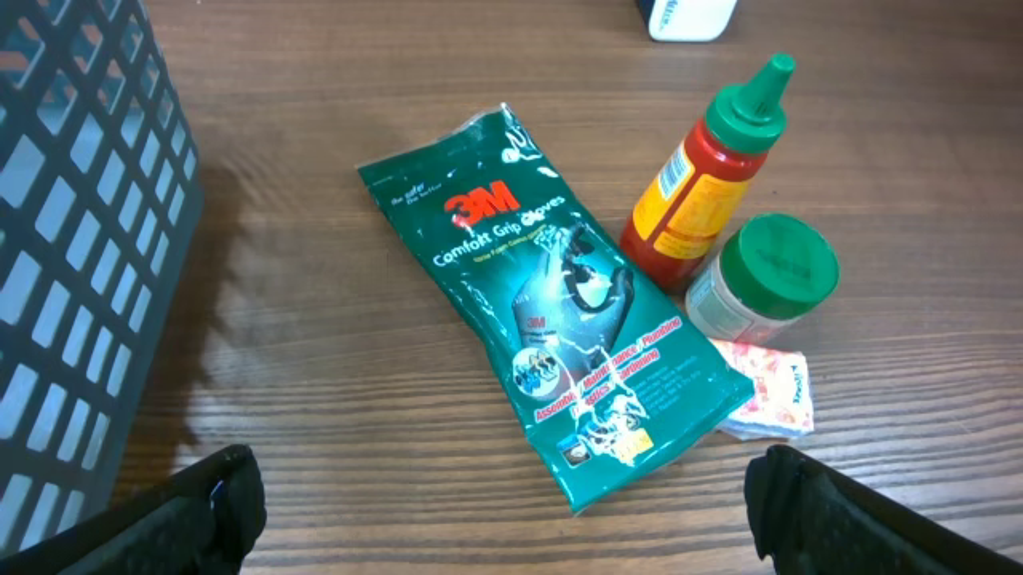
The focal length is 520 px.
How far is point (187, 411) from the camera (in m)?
0.311
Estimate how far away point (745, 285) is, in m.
0.311
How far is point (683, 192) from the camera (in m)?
0.313
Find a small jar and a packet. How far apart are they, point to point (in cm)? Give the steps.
Small jar: pixel (769, 278), depth ≈ 30.6 cm
Packet: pixel (619, 382), depth ≈ 32.1 cm
Offset across the image ≈ 10.8 cm
Depth offset = 32.1 − 30.6 = 1.5 cm
Distance = √(offset across the image² + depth offset²) = √(10.8² + 1.5²) = 10.9 cm
